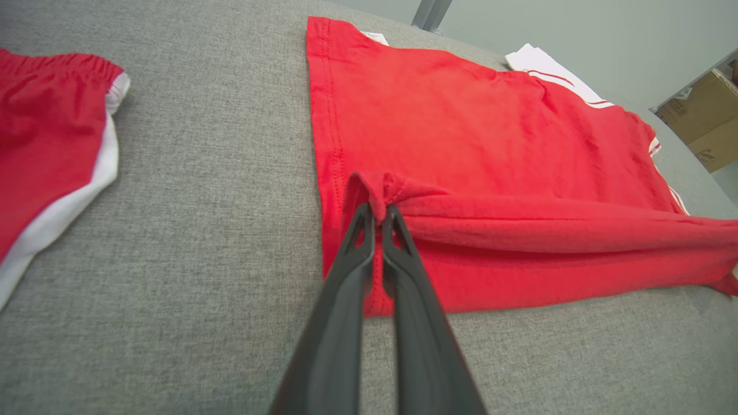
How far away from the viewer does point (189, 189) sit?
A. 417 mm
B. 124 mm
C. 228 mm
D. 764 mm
B

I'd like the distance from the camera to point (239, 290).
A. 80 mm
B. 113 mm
B

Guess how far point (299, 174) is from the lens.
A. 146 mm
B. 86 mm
A

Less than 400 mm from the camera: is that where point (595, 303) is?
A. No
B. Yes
B

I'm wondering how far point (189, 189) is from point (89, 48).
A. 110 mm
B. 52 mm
A

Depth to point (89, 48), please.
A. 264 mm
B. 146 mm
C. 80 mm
B

